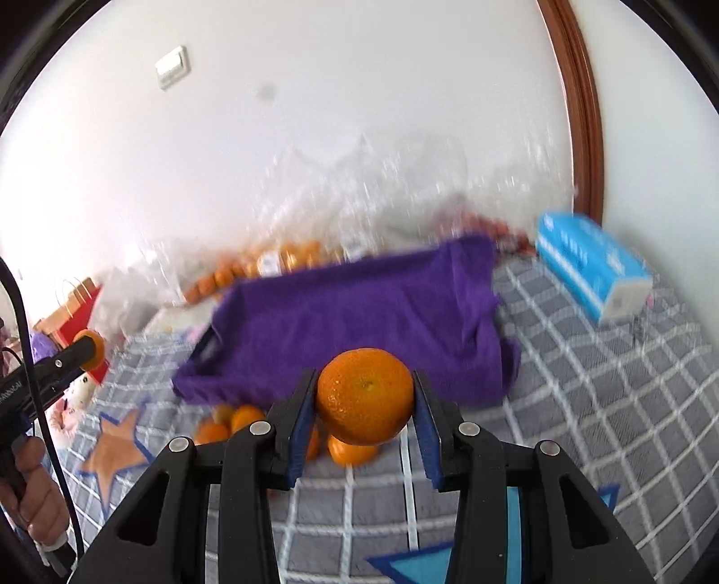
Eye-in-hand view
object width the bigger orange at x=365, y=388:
36 millimeters.
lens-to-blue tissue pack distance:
220 millimeters.
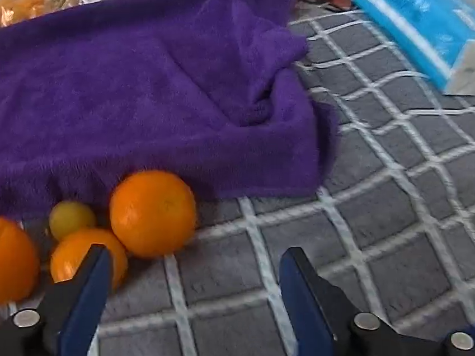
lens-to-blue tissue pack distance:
184 millimeters.
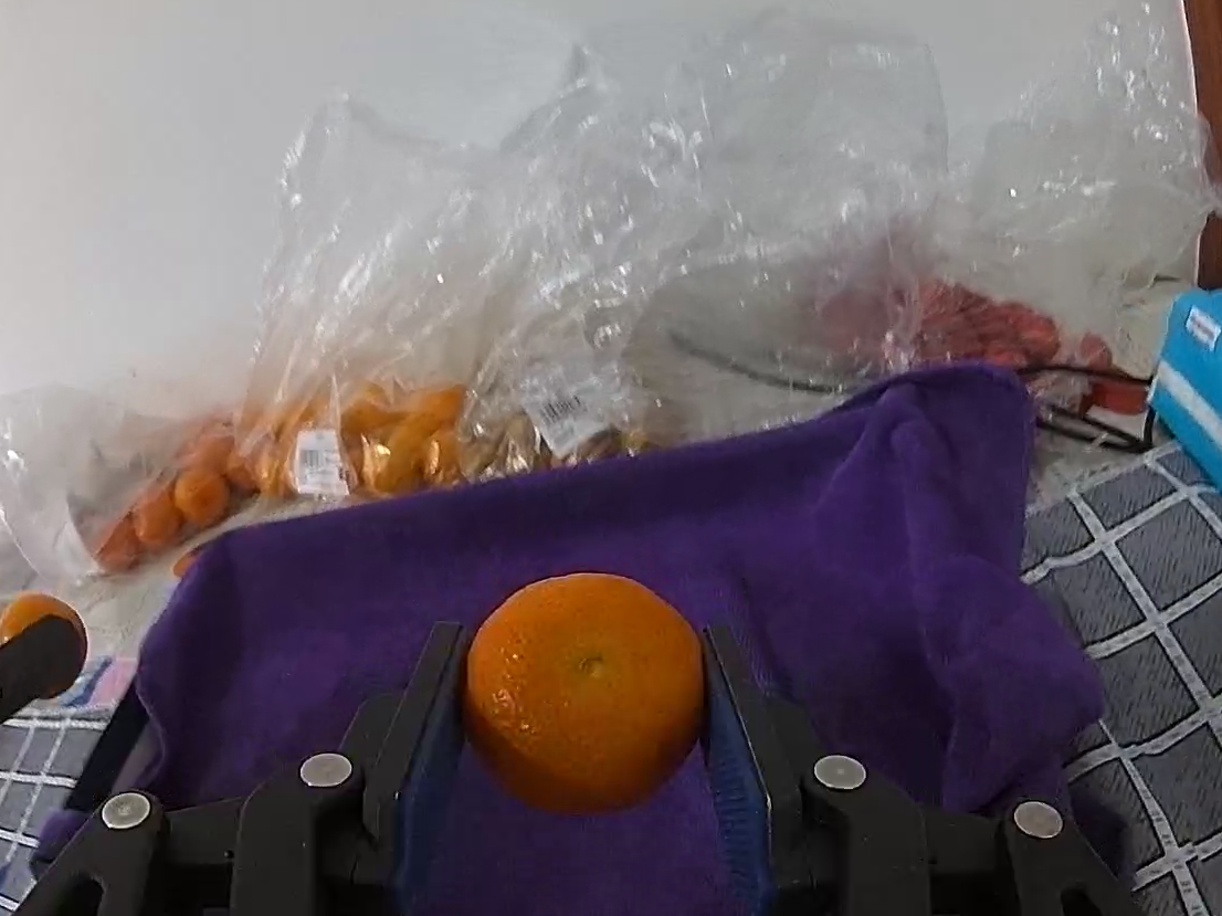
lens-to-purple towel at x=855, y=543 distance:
224 millimeters.
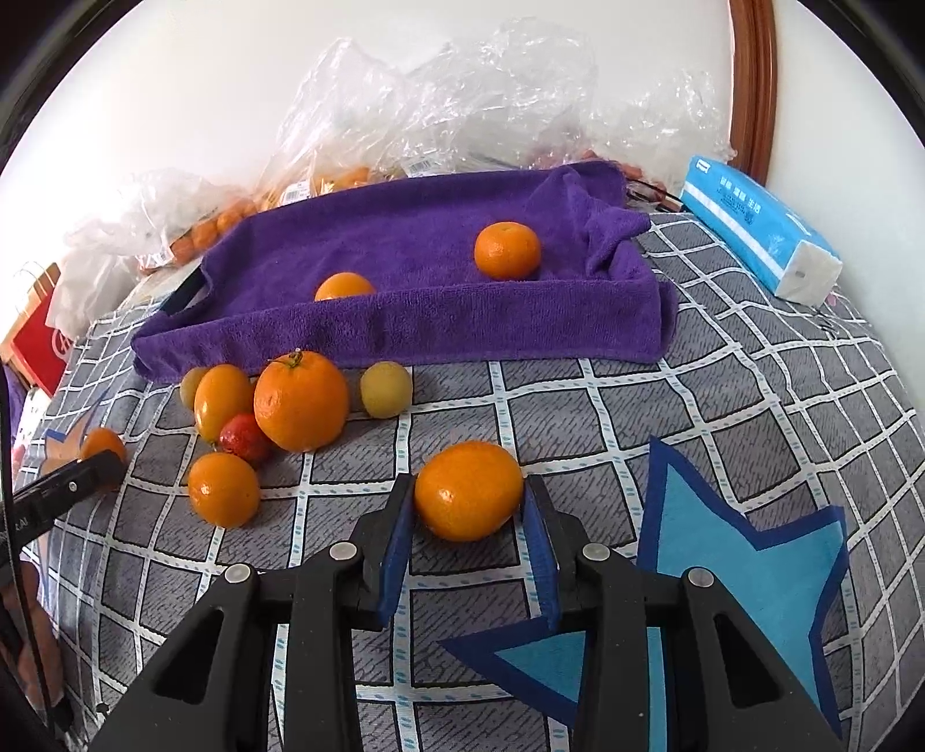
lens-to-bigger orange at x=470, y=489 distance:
99 millimeters.
